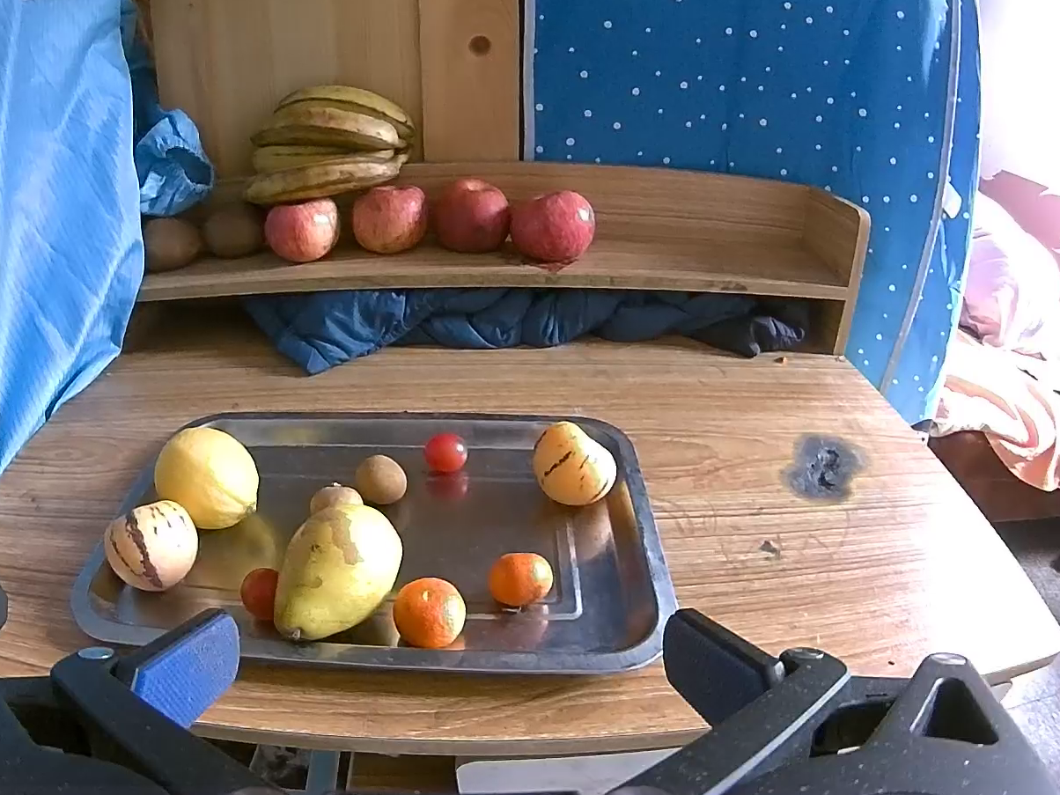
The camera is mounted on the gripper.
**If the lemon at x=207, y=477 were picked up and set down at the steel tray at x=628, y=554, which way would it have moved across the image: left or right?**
Right

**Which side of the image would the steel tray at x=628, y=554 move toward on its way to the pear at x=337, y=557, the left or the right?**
Left

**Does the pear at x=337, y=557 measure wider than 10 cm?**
No

